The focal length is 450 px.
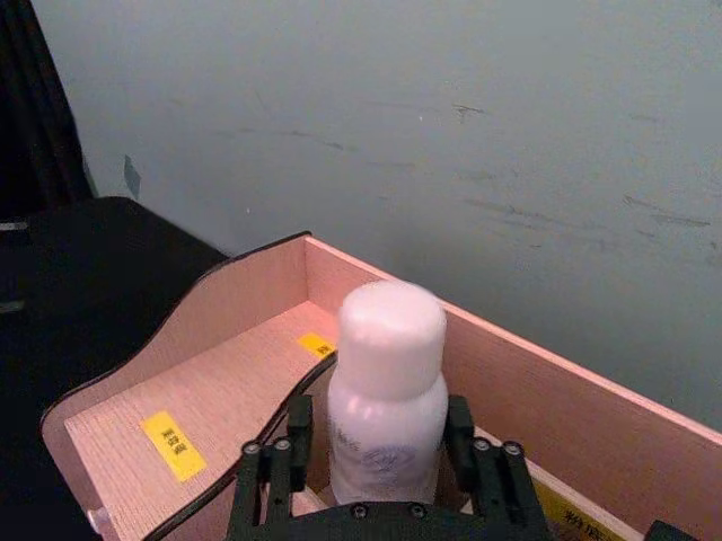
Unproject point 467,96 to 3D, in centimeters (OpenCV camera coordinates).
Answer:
(7.0, -11.1, 28.1)

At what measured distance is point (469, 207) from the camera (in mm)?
313

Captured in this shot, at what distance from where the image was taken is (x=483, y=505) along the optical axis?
4.69 inches

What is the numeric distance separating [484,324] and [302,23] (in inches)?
10.96

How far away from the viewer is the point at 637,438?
18.5 cm

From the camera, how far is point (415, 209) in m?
0.347

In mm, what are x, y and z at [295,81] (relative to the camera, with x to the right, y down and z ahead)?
(-55, -164, 383)

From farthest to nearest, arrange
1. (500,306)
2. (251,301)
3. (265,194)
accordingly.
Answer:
1. (265,194)
2. (500,306)
3. (251,301)

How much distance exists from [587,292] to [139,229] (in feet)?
2.005

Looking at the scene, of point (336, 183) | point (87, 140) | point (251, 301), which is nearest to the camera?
point (251, 301)

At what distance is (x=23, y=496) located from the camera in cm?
29.2

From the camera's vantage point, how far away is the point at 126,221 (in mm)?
685

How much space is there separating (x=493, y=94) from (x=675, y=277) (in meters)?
0.147

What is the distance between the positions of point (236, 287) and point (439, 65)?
196 millimetres

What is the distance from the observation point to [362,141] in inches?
14.05

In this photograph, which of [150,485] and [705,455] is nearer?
[705,455]

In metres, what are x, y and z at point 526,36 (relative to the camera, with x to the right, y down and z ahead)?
(0.093, -0.130, 0.244)

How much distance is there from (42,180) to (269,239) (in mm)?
595

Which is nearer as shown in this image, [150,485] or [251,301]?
[150,485]

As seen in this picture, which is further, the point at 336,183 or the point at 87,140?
the point at 87,140

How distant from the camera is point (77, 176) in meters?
0.873

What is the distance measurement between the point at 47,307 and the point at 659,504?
559 millimetres

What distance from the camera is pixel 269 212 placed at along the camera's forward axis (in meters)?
0.492
